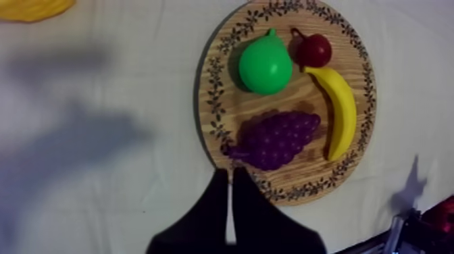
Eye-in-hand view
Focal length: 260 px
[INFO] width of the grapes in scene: 6.8cm
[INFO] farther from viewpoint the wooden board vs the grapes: the wooden board
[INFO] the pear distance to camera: 31.3cm
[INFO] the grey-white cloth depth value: 31.7cm
